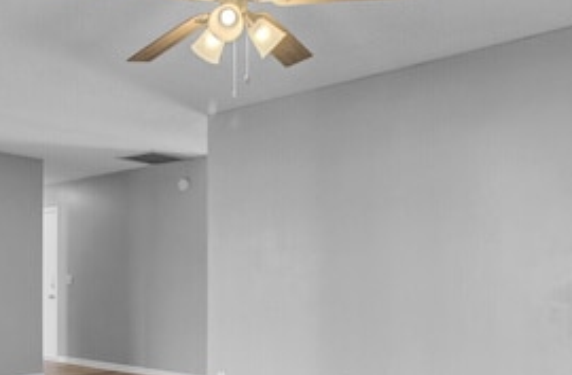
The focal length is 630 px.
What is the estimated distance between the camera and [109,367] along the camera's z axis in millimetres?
7410

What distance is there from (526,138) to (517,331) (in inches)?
43.5

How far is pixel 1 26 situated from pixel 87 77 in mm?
896

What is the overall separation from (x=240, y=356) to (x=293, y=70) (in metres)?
2.16

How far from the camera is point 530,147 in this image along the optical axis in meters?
3.94

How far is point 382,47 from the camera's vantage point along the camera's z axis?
402 centimetres

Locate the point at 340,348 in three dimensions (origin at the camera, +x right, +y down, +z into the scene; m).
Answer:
(0.36, 1.13, 4.38)

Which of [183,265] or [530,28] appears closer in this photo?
[530,28]

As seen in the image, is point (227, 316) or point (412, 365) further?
point (227, 316)

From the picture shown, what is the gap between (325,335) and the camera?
4451 mm

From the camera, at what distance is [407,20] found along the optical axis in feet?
11.9

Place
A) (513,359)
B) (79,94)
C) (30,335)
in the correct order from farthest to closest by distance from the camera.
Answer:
(30,335)
(79,94)
(513,359)

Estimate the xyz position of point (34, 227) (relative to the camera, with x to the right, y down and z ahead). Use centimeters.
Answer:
(-277, 43, 659)

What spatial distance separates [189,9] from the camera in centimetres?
331

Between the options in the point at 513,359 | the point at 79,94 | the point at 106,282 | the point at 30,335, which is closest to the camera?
the point at 513,359

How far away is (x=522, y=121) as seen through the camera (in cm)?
398

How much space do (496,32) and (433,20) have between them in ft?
1.51

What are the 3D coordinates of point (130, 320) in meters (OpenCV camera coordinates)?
(-1.90, 1.63, 7.34)

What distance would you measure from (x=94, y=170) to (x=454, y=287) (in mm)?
4996

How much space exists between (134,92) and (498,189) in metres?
2.50

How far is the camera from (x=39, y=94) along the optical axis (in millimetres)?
4493

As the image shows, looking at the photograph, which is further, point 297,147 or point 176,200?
point 176,200

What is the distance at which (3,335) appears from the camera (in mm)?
6100
